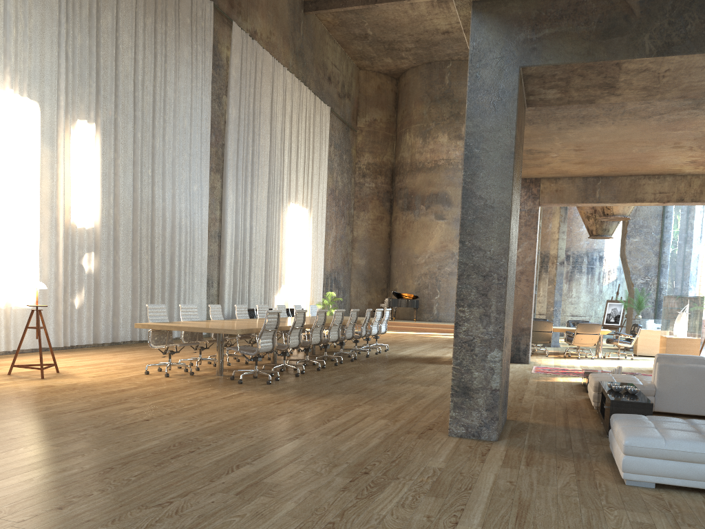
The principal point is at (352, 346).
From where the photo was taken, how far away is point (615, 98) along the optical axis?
19.2 ft

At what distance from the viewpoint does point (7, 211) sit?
10167 millimetres

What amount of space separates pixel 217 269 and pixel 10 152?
7.18m

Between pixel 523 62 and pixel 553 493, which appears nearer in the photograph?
pixel 553 493

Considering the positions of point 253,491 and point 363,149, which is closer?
point 253,491

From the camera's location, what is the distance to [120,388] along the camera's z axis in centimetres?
752

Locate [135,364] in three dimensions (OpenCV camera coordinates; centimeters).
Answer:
(-358, 29, 1001)

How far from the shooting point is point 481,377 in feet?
17.9

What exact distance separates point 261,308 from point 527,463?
27.5 feet

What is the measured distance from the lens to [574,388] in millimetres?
9177

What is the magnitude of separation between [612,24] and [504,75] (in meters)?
0.91

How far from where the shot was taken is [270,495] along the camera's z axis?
3720mm

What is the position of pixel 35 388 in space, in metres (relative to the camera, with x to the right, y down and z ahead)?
(-3.81, 0.50, 7.27)

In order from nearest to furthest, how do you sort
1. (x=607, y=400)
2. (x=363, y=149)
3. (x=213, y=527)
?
(x=213, y=527)
(x=607, y=400)
(x=363, y=149)

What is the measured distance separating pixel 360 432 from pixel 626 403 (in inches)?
99.4

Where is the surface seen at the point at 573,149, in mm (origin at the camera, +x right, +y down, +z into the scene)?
(3697, -3281, 10106)

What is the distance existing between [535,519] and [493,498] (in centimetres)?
38

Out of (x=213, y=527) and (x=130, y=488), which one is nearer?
(x=213, y=527)

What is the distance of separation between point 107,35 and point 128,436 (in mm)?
10403

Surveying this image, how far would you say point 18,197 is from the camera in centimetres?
1040

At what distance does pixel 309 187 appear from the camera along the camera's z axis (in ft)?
73.7

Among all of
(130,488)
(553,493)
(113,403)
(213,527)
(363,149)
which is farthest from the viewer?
(363,149)

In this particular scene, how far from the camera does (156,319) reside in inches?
352
